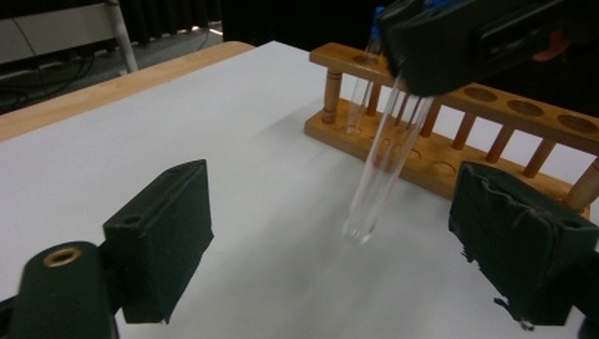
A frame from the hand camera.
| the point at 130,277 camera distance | 0.07 metres |
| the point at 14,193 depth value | 0.25 metres |
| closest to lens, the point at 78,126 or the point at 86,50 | The point at 78,126 |
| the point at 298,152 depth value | 0.30 metres |
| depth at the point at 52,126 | 0.32 metres |
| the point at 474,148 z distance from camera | 0.30 metres |
